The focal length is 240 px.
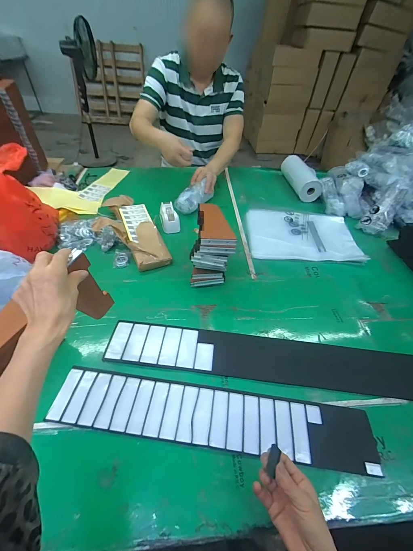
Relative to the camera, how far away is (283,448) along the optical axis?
1.334ft

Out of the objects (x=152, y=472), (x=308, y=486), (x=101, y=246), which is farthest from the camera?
(x=101, y=246)

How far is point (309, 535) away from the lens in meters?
0.28

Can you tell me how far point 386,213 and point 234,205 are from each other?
20.87 inches

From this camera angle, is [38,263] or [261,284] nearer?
[38,263]

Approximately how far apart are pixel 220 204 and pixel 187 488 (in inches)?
34.36

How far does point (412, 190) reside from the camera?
2.763ft

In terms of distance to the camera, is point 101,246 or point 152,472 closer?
point 152,472

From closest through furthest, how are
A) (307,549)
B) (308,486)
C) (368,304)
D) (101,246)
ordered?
(307,549) < (308,486) < (368,304) < (101,246)

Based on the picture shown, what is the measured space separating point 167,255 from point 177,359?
30.9 cm

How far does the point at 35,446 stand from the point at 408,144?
132.3cm

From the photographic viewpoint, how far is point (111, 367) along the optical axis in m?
0.48

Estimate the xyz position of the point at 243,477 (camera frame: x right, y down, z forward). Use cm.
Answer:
(5.8, 31.5, 37.9)

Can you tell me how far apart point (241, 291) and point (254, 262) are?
118mm

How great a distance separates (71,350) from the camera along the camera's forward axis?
50.3 cm

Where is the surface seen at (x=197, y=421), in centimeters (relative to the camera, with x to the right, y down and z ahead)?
(-1.6, 25.7, 42.5)

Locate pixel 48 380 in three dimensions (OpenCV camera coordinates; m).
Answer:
(-0.298, 0.198, 0.457)

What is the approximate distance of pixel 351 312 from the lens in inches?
24.37

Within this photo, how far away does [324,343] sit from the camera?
1.802ft

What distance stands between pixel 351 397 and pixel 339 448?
10.0 cm

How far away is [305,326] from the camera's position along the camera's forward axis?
57.8cm

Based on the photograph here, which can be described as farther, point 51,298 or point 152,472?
point 152,472

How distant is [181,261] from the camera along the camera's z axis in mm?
706
